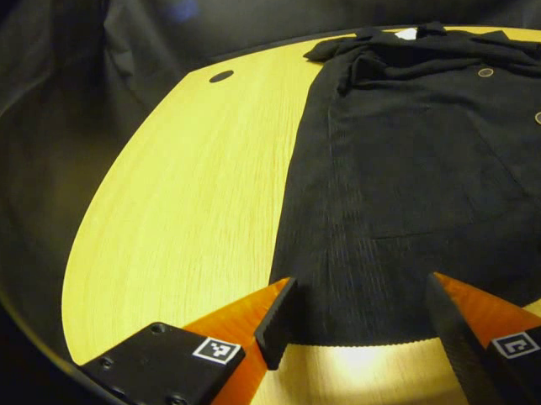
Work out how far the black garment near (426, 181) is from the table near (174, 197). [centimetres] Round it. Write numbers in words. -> Twenty-two centimetres
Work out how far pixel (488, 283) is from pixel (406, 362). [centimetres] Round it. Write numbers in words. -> Seven centimetres
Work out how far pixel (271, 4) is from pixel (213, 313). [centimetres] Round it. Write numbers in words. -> Eighty-one centimetres
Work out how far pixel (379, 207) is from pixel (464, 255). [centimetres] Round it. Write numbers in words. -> Six centimetres
